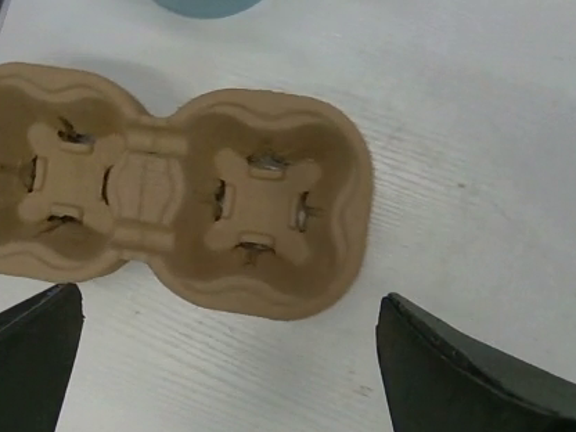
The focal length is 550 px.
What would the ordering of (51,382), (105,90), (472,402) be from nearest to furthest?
(472,402)
(51,382)
(105,90)

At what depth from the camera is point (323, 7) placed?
0.320m

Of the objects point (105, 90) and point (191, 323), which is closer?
point (105, 90)

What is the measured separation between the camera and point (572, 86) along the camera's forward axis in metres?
0.315

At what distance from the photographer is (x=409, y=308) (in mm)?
129

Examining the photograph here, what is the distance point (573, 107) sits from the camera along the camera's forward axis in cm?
31.5

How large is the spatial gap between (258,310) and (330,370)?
88mm

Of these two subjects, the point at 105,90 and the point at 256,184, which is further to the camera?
the point at 256,184

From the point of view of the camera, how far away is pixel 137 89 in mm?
323

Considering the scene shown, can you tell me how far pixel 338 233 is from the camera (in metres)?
0.255

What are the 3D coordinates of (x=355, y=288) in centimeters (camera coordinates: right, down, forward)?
(3.9, 4.2, 31.9)

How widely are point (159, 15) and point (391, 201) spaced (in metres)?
0.175

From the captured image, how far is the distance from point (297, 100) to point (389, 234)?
4.14 inches

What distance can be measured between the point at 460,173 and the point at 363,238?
0.096m

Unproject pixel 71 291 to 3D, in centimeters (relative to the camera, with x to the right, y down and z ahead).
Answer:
(-5.9, 2.0, 14.3)

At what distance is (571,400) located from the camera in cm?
7.9

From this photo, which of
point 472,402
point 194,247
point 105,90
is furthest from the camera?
point 194,247

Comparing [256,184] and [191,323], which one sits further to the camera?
[191,323]

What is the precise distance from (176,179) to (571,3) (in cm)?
23.8

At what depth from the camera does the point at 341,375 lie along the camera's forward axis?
31.9cm

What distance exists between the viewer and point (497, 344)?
0.316m

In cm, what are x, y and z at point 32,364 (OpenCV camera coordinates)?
(-5.6, 3.2, 11.3)

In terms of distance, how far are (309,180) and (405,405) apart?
0.184 m
